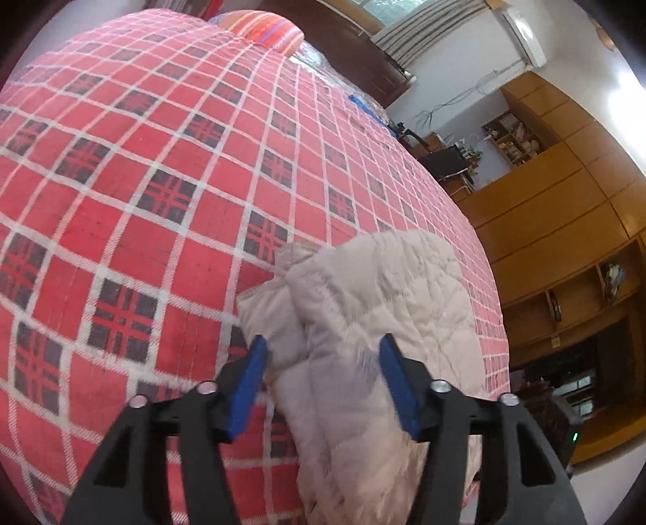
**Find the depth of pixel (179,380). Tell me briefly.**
It's about 4.2 inches away.

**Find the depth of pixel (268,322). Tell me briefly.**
It's about 5.4 inches away.

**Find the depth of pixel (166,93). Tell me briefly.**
It's about 6.1 inches away.

